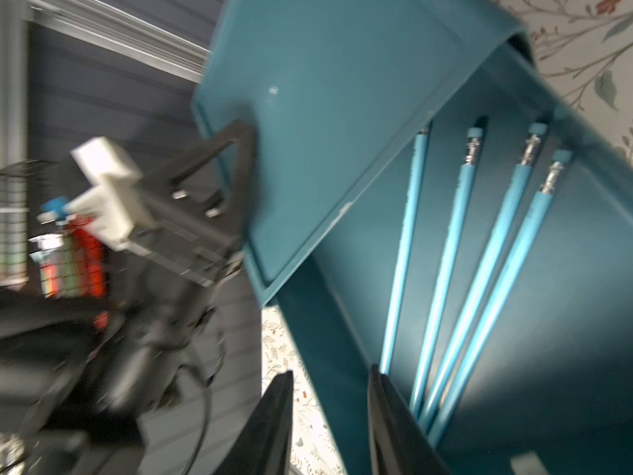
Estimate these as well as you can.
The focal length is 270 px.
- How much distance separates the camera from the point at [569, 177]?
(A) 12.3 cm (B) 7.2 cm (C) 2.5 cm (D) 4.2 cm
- (A) 12.3 cm
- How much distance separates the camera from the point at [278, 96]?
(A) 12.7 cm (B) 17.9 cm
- (B) 17.9 cm
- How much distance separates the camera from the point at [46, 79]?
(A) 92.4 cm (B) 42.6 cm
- (B) 42.6 cm
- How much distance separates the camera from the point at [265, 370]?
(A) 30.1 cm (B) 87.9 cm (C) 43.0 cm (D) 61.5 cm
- (D) 61.5 cm
